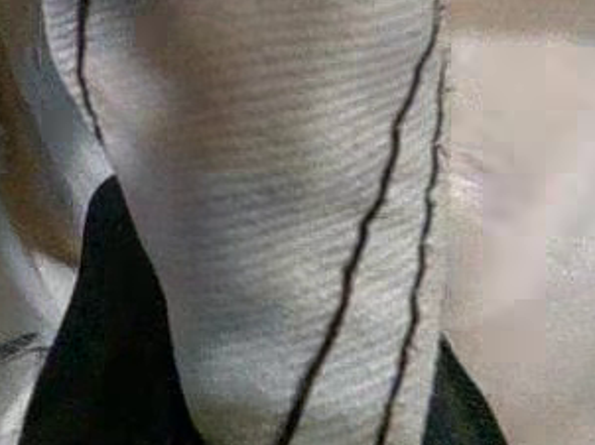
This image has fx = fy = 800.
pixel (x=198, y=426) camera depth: 6 centimetres
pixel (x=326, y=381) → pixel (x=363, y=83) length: 2 centimetres
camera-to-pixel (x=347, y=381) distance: 6 centimetres
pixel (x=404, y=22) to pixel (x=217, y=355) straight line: 3 centimetres
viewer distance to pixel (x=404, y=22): 6 centimetres
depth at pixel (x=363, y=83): 6 centimetres
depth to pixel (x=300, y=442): 6 centimetres
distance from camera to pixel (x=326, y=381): 6 centimetres
